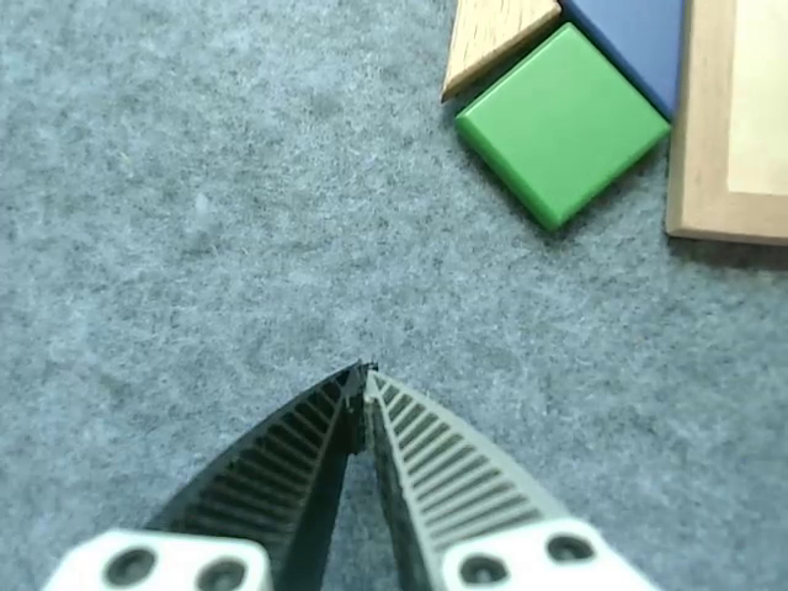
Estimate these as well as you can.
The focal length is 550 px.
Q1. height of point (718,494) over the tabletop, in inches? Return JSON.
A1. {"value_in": 0.0}

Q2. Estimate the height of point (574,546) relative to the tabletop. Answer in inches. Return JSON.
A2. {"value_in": 2.3}

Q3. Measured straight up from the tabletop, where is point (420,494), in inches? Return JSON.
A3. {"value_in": 1.8}

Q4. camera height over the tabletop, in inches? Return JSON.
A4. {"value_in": 5.3}

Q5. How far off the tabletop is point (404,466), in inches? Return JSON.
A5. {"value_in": 1.6}

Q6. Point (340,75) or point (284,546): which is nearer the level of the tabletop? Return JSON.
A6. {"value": "point (340,75)"}

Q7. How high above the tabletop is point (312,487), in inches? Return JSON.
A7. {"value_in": 1.7}

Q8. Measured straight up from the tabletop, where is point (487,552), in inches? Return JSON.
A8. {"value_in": 2.4}

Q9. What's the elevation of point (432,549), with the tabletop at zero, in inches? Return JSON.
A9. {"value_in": 2.2}

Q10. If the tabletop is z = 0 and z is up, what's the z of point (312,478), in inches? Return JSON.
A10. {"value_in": 1.6}

